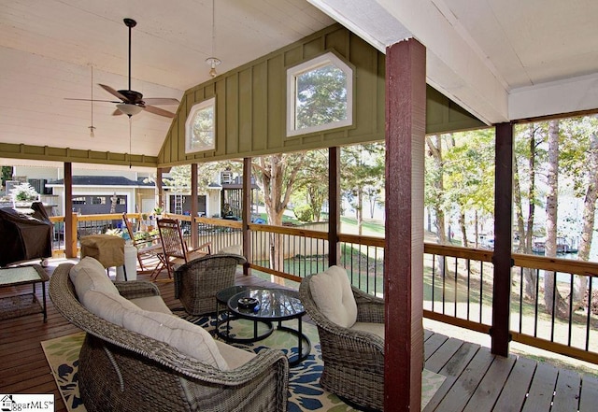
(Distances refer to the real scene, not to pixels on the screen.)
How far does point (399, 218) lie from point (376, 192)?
958 centimetres

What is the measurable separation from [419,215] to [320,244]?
11.1m

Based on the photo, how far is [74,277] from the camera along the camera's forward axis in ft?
7.68

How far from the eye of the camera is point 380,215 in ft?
44.1

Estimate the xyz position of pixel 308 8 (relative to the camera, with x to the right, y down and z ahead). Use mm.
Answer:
(125, -2513, 4059)

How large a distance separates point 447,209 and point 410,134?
8277 mm

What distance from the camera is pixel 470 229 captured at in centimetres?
970

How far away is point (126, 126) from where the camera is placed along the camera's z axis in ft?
24.7

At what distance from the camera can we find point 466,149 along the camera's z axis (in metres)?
8.08

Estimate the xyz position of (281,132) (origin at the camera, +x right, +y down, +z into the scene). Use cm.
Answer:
(-29, -122, 525)

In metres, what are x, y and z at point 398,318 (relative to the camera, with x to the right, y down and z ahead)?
(0.45, 0.51, 1.43)

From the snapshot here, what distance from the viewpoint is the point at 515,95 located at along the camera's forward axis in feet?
9.57

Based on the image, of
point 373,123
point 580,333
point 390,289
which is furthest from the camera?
point 580,333

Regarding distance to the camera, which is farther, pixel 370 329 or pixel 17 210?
pixel 17 210

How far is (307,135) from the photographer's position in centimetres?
483

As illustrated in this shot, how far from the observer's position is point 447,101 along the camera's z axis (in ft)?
11.5

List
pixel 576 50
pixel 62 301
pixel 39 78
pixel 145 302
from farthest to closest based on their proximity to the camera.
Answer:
pixel 39 78 → pixel 145 302 → pixel 576 50 → pixel 62 301

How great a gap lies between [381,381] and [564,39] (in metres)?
2.49

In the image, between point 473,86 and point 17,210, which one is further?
point 17,210

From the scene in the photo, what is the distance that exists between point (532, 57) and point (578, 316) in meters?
7.90

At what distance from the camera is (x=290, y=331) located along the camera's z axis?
351 centimetres

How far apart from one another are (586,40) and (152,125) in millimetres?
8062

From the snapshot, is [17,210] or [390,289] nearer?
[390,289]
